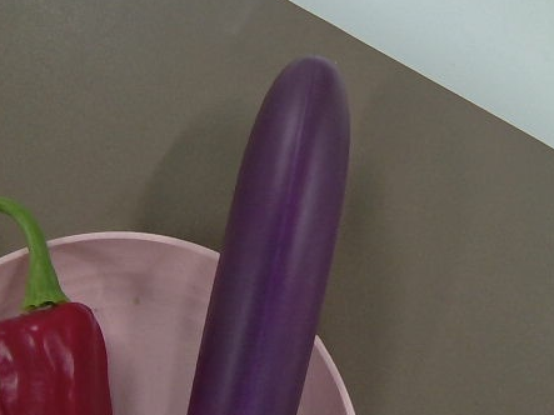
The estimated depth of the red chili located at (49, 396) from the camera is 21.3 centimetres.
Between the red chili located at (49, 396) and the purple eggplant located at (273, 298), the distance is 8.9 centimetres.
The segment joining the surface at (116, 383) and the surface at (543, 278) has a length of 19.6 centimetres.
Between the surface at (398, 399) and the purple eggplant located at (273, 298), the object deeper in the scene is the surface at (398, 399).
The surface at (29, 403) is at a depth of 21.2 centimetres.
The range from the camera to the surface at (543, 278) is 26.7 centimetres.
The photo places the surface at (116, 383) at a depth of 25.1 centimetres.
